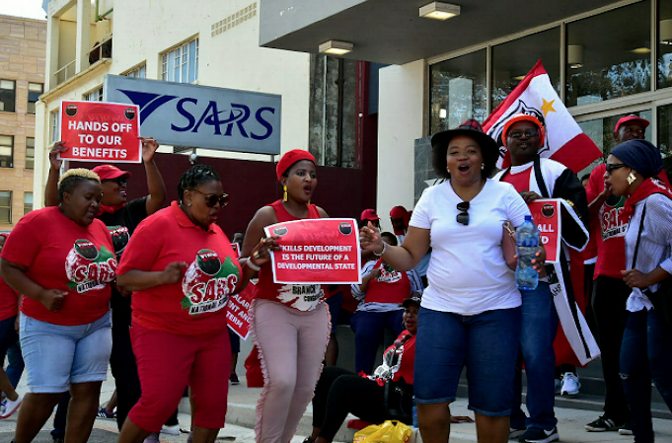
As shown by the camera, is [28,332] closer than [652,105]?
Yes

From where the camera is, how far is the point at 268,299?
533cm

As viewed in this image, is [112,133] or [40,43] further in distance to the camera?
[40,43]

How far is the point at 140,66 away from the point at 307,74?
9.15 meters

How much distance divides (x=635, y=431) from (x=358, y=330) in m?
4.07

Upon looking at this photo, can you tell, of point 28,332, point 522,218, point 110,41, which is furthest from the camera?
point 110,41

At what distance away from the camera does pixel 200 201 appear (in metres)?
5.02

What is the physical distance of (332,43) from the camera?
1136cm

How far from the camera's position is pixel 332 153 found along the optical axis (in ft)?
54.9

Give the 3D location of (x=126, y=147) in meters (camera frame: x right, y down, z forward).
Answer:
(-2.27, -0.80, 9.09)

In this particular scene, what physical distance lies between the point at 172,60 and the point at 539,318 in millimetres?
18259

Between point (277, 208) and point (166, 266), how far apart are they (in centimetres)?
101

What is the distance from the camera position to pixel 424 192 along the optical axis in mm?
4761

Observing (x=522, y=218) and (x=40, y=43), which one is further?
(x=40, y=43)

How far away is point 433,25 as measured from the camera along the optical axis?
10628 millimetres

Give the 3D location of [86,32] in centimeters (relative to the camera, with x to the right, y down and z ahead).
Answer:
(-875, -664, 2933)

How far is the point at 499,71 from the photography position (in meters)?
11.4

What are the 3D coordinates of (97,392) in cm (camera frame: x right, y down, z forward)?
(-156, 111, 545)

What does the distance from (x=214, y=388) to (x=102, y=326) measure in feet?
3.52

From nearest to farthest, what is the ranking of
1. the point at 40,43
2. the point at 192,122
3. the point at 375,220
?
1. the point at 375,220
2. the point at 192,122
3. the point at 40,43

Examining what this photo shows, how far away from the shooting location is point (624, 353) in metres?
5.15

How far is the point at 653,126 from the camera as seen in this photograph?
9.37 meters

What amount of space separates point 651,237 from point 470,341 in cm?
146
